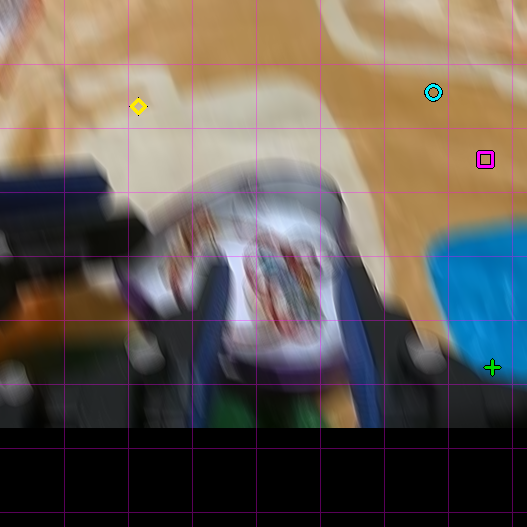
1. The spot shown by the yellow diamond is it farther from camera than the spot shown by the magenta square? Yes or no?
Yes.
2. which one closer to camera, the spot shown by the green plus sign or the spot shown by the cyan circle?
spot shown by the green plus sign
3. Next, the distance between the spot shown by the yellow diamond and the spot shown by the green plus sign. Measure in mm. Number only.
258
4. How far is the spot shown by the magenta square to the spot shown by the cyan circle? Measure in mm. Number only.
63
